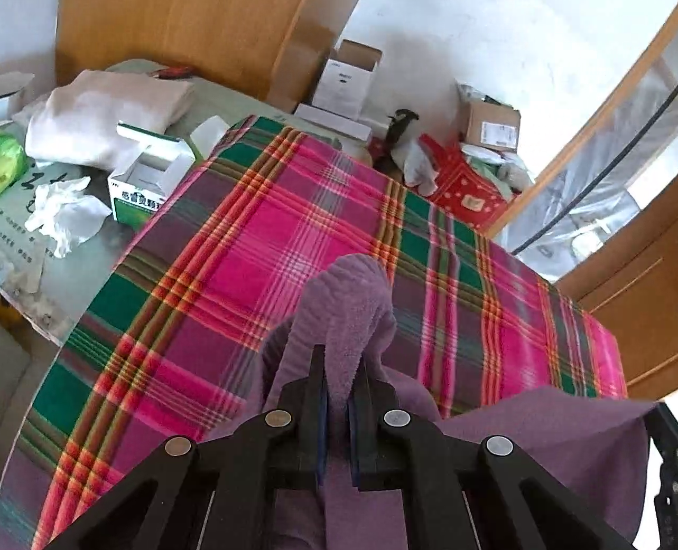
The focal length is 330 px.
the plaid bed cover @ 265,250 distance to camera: 10.3 in
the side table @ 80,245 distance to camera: 11.9 in
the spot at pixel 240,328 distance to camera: 8.5 in
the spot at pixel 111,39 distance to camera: 21.0 in
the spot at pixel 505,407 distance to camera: 7.4 in
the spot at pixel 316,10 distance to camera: 22.3 in
